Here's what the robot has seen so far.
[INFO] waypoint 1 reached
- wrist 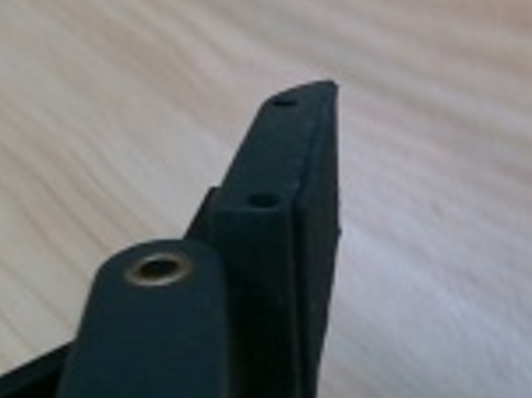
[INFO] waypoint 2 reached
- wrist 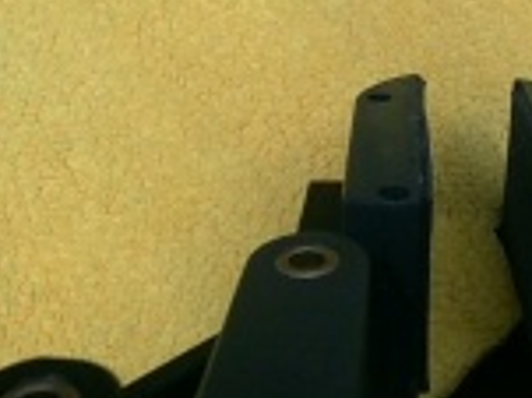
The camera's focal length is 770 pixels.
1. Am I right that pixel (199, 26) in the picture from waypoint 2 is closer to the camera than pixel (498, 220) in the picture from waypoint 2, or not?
nope
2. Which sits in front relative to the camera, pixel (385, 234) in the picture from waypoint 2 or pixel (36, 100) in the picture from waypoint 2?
pixel (385, 234) in the picture from waypoint 2
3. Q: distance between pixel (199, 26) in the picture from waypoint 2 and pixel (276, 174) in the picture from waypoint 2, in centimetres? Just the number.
3.4
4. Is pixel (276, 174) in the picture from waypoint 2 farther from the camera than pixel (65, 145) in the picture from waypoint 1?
nope
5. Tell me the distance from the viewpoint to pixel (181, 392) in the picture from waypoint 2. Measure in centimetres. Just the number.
6.9
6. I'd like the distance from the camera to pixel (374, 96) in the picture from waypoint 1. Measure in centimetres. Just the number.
17.7
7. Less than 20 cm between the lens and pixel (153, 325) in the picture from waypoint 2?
yep
